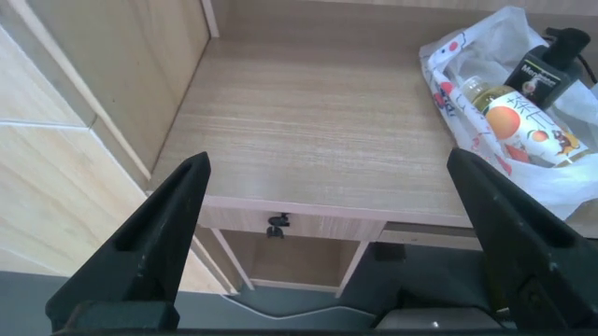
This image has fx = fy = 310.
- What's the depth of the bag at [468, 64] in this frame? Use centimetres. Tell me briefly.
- 50.8 cm or so.
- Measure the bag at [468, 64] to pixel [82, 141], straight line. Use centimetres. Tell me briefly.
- About 55.2 cm.
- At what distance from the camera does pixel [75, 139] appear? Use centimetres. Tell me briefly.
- 31.3 cm from the camera.
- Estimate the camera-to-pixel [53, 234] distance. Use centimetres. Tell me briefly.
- Approximately 56.6 cm.
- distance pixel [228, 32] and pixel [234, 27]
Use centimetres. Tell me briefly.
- About 1.8 cm apart.
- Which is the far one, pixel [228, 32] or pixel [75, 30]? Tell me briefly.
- Pixel [228, 32] is the more distant one.
